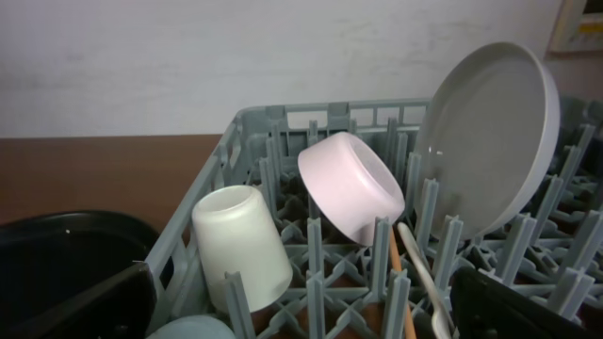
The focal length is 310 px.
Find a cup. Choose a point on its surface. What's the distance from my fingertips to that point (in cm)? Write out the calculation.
Where the fingertips would meet: at (298, 281), depth: about 9.5 cm
Cup: at (241, 248), depth: about 22.6 cm
Ahead = object depth - fingertip depth = 22.6 - 9.5 = 13.1 cm
Right of the fingertips: about -4.2 cm
Down from the fingertips: about 2.4 cm
Distance = sqrt(ahead^2 + right^2 + down^2) = sqrt(13.1^2 + (-4.2)^2 + 2.4^2) = 14.0 cm
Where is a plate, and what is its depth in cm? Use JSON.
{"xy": [486, 137], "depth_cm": 28.5}
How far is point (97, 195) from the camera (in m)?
0.466
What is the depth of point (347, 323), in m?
0.242
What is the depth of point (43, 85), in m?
0.635
